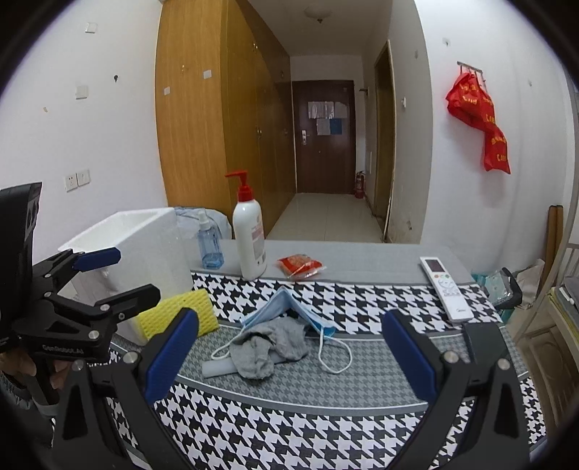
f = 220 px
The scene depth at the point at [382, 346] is 259 mm.
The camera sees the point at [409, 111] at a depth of 1213 mm.
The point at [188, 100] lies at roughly 1169 mm from the camera.
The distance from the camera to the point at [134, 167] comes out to 1172 mm.
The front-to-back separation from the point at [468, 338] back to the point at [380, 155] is 2163 mm.
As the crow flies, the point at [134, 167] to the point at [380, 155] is 2547 mm.
